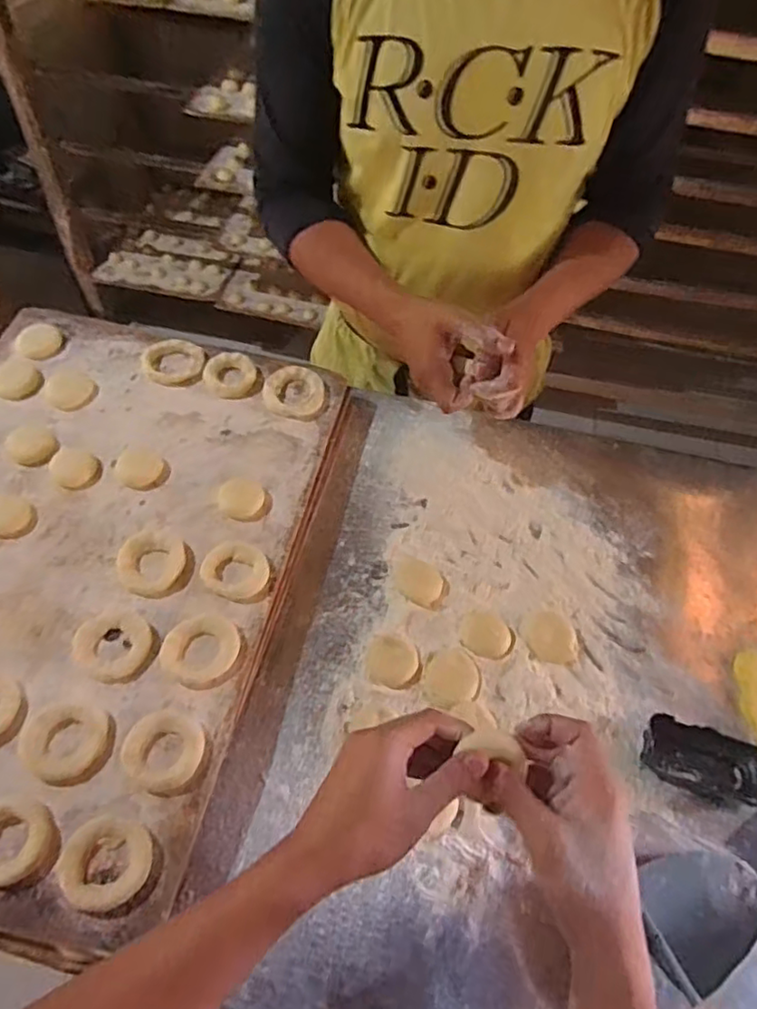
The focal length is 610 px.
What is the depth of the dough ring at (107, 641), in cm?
55.0
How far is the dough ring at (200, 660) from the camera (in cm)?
55.3
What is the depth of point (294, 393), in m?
0.726
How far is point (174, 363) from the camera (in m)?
0.736
